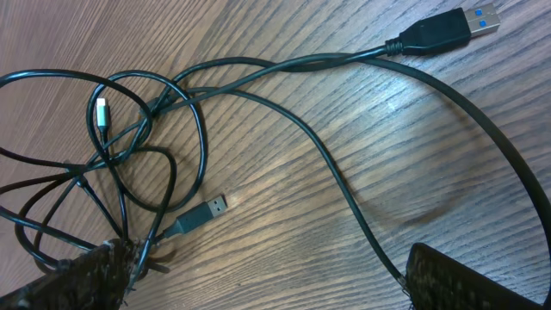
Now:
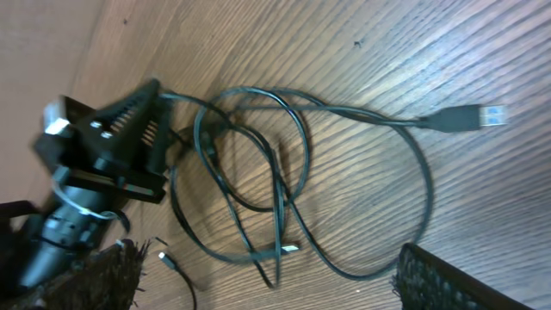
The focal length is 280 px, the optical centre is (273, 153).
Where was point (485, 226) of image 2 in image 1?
out of view
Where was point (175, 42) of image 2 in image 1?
out of view
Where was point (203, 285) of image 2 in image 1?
out of view
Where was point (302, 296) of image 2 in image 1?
out of view
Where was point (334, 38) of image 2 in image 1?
out of view
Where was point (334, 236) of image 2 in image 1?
hidden
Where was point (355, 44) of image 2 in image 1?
out of view
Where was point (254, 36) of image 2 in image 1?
out of view
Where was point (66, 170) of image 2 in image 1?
out of view
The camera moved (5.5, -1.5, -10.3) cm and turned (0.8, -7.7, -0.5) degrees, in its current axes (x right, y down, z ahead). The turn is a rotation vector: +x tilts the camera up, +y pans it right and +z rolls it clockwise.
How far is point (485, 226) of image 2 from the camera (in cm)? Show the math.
In image 1: out of view, so can't triangulate
Depth: about 18.0 cm
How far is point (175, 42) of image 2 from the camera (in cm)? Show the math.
In image 1: out of view, so can't triangulate
Depth: about 34.3 cm
